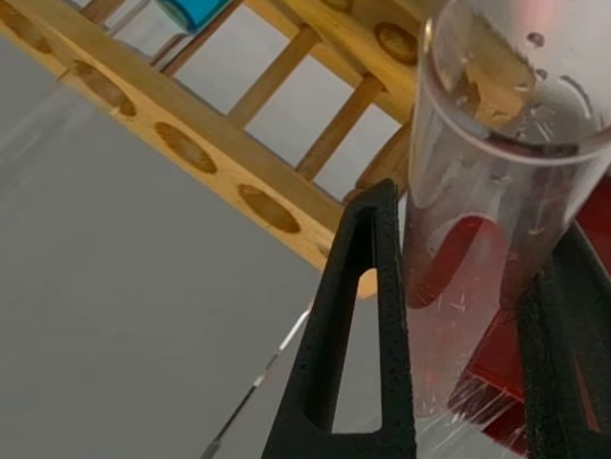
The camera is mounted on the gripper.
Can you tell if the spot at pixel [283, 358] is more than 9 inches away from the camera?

Yes

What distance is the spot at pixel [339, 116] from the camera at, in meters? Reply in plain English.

The camera sees the spot at pixel [339, 116] at a depth of 0.267 meters.

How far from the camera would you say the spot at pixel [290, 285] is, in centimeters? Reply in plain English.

Relative to the camera, the spot at pixel [290, 285] sits at a depth of 43.4 centimeters.

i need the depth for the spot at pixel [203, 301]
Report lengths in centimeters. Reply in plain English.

The estimated depth of the spot at pixel [203, 301] from the camera is 42.3 centimeters.

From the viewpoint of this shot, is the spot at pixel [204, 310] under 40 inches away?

Yes

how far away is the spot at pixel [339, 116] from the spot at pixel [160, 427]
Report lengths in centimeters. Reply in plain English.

In the real scene, the spot at pixel [160, 427] and the spot at pixel [339, 116] are separated by 22.2 centimeters, point to point.

